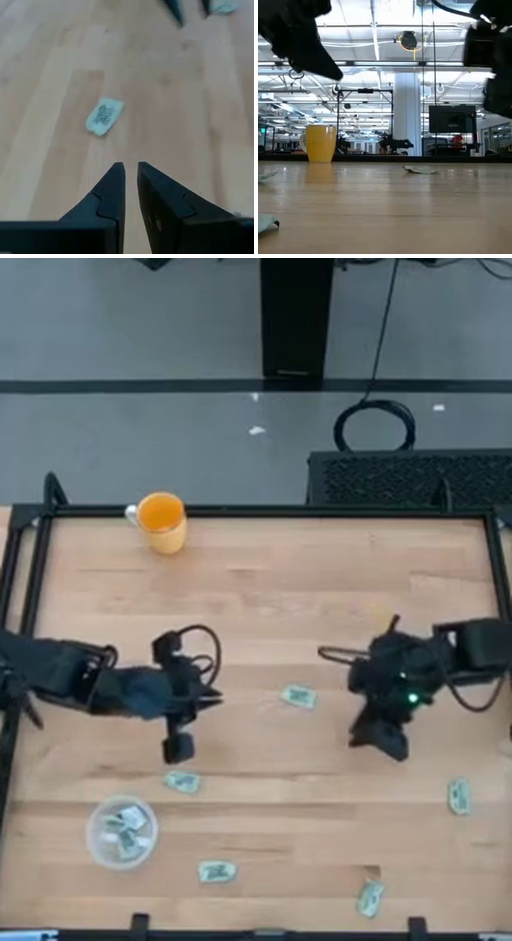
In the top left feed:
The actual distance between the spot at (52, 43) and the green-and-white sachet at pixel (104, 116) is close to 7.0 inches.
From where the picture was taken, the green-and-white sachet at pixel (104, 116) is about 11.3 inches away.
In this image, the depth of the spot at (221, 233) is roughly 1.7 inches.
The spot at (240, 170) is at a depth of 9.9 inches.
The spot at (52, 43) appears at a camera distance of 14.5 inches.
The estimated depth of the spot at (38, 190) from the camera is 9.3 inches.
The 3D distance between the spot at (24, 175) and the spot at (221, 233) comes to 9.6 inches.
